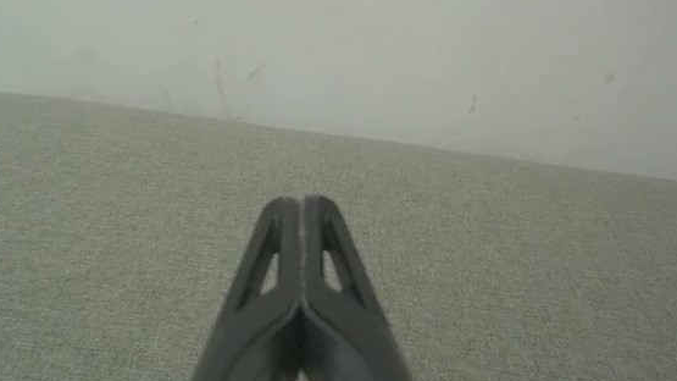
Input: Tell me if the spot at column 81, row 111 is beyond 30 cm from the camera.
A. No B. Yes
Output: B
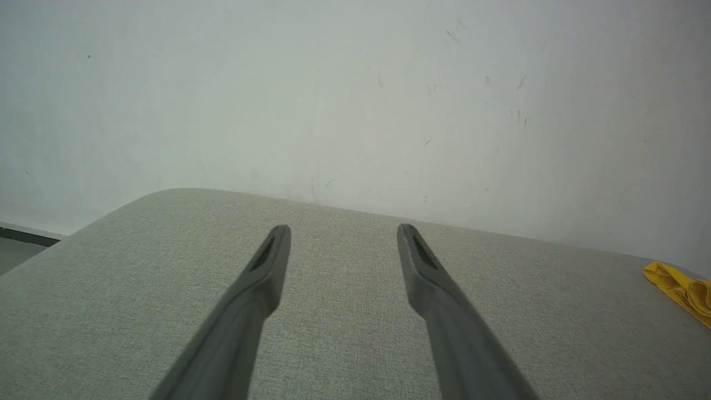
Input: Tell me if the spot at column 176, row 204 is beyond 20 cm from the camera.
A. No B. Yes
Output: B
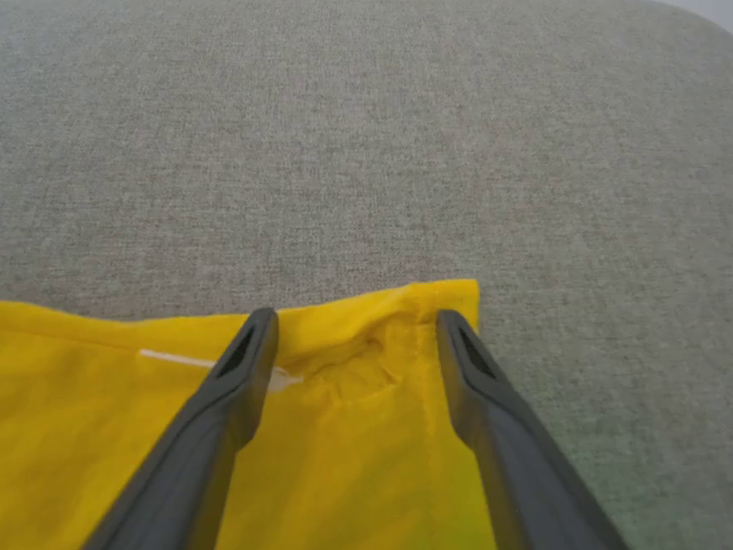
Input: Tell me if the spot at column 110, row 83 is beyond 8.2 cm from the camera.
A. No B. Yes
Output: B
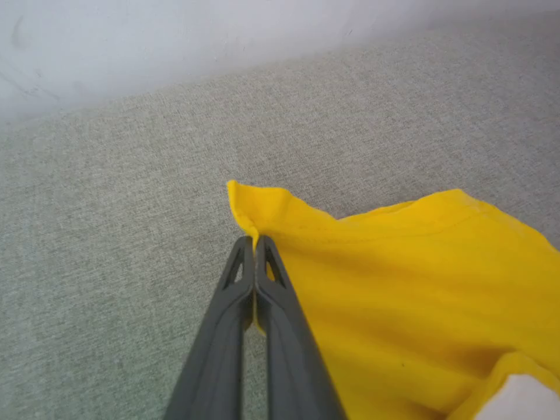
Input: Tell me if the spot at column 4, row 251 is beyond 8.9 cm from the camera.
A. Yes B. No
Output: A
